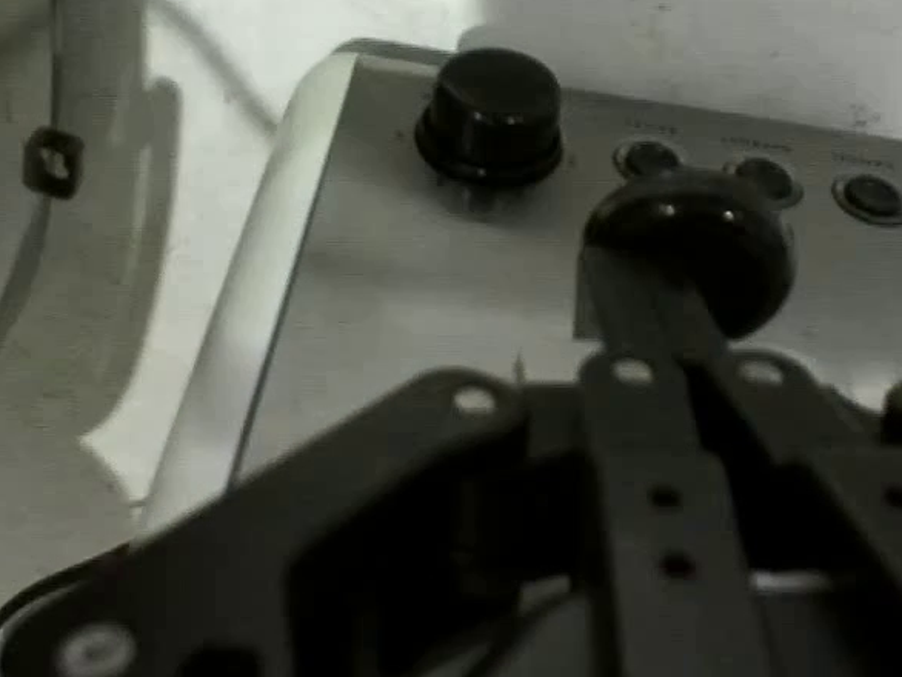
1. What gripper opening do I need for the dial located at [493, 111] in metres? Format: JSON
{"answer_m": 0.03}
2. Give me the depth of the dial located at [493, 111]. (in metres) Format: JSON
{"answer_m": 0.21}
